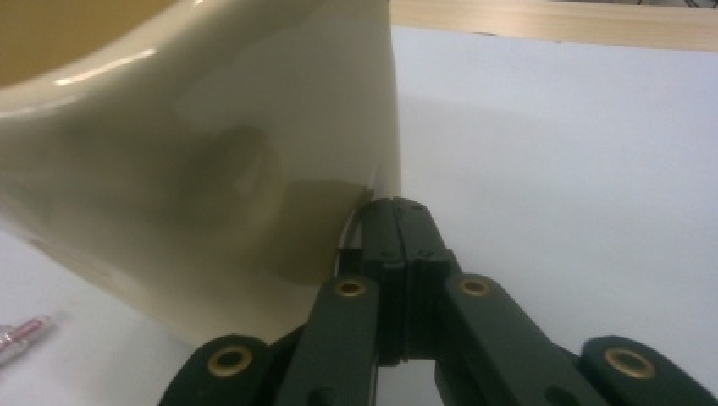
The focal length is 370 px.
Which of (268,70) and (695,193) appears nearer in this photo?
(268,70)

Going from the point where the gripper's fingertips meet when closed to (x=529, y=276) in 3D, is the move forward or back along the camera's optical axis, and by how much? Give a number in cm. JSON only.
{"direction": "forward", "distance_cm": 2.2}

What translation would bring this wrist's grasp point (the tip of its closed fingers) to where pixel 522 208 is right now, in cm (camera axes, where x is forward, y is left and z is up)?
(4.1, -6.0, 0.6)

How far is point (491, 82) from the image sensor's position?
0.207 m

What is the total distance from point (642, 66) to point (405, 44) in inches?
5.28

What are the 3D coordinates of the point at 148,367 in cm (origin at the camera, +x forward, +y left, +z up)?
(13.1, 7.5, -5.9)

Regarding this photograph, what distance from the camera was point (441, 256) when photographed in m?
0.078

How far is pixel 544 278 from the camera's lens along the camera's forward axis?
0.438ft

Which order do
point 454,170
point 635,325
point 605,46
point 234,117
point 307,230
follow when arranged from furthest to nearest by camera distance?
1. point 605,46
2. point 454,170
3. point 635,325
4. point 307,230
5. point 234,117

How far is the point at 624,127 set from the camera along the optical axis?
6.84 inches

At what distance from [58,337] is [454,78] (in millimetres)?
225

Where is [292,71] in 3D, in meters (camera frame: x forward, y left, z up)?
(0.077, 0.014, 0.028)

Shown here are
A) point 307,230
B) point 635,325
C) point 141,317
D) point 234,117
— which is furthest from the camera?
point 141,317

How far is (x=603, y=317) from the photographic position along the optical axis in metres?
0.123

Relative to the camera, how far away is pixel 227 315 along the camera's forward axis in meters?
0.097

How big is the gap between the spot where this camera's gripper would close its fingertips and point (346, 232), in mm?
12

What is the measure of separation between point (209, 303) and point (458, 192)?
11.2 cm

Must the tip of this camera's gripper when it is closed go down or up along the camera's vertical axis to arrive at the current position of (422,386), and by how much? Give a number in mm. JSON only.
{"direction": "down", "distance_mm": 50}

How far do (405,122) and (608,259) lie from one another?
0.110m

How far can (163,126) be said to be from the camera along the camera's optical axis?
0.063 m

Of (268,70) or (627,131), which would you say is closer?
(268,70)

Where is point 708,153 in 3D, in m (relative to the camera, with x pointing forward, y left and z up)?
(0.158, -0.152, 0.022)

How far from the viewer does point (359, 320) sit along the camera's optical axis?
6.3 cm

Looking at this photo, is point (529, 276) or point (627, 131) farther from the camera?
point (627, 131)

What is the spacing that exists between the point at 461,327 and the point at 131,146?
0.209 feet

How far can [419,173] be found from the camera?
17.2cm

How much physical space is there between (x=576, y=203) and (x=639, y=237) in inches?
0.96
